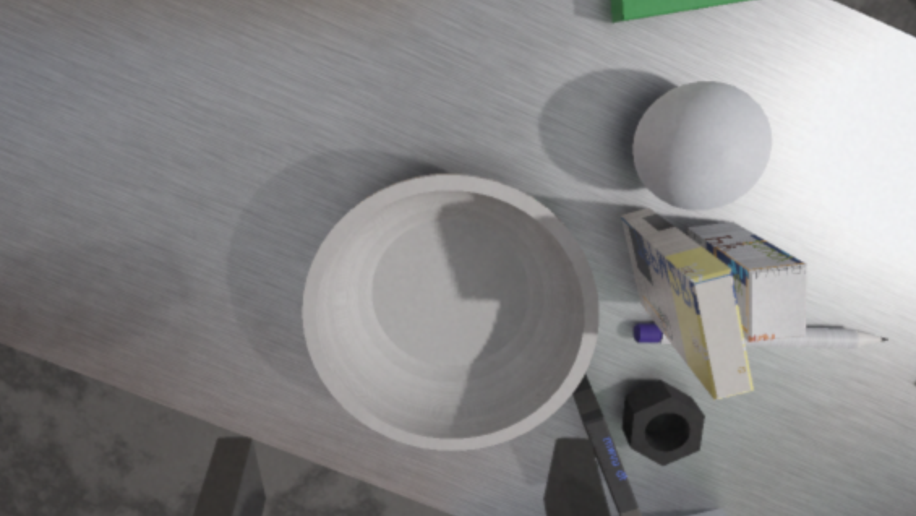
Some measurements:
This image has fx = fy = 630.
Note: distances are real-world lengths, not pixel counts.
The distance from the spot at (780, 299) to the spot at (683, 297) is 3 cm.
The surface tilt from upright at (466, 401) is 37 degrees.
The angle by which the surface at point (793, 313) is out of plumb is 90 degrees.
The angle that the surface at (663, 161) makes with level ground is 50 degrees.
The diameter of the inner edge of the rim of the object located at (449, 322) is 9 cm.
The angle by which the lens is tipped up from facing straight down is 17 degrees.
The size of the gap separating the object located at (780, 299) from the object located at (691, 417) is 4 cm.
